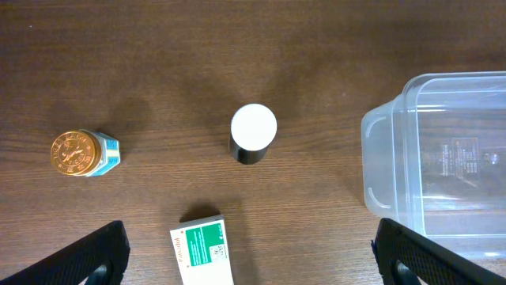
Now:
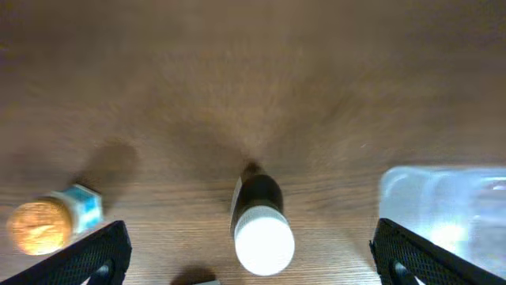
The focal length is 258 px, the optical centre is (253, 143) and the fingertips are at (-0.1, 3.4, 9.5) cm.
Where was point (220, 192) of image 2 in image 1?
[221, 137]
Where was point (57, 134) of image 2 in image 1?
[83, 92]
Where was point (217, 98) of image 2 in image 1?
[216, 58]
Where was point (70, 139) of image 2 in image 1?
[93, 96]
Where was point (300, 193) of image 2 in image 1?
[292, 136]
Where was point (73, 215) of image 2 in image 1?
[99, 146]
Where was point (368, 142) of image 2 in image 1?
[348, 90]
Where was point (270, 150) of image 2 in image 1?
[264, 99]
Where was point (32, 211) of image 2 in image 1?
[66, 138]
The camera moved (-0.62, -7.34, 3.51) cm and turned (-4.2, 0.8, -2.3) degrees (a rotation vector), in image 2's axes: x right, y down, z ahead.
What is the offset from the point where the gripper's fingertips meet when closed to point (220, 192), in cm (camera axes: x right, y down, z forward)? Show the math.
In image 1: (221, 137)
Lens distortion: small
Without the rotation = (221, 137) rotated by (4.2, -0.8, 2.3) degrees = (218, 117)
Shift in y = 117 - 192 = -75 px
Pixels from centre = 117 - 143 = -26 px
Depth = (focal length * move down - pixels from centre * move ahead) / shift = (258 * (-7.34) - (-26) * 3.51) / (-75) = (-1893.72 - (-91.26)) / (-75) = -1802.46 / (-75) = 24.0 cm
Right of the camera = (x - centre x) * depth / focal length = (220 - 253) * 24.0 / 258 = -3.1 cm
Down from the camera = (y - centre y) * depth / focal length = (192 - 143) * 24.0 / 258 = 4.6 cm
Offset = (right, down, depth) - fingertips = (-3.1, 4.6, 24.0) - (-0.1, 3.4, 9.5) = (-3.0, 1.2, 14.5) cm
Would closing now pinch that exact spot? no
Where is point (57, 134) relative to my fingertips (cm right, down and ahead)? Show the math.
In image 1: (83, 92)
Lens distortion: small
Without the rotation = (83, 92) rotated by (4.2, -0.8, 2.3) degrees = (77, 64)
Shift in y = 64 - 134 = -70 px
Pixels from centre = 64 - 143 = -79 px
Depth = (focal length * move down - pixels from centre * move ahead) / shift = (258 * (-7.34) - (-79) * 3.51) / (-70) = (-1893.72 - (-277.29)) / (-70) = -1616.43 / (-70) = 23.1 cm
Right of the camera ≈ -17.9 cm
Down from the camera ≈ -0.8 cm
Offset = (right, down, depth) - fingertips = (-17.9, -0.8, 23.1) - (-0.1, 3.4, 9.5) = (-17.8, -4.2, 13.6) cm
Would closing now pinch that exact spot? no
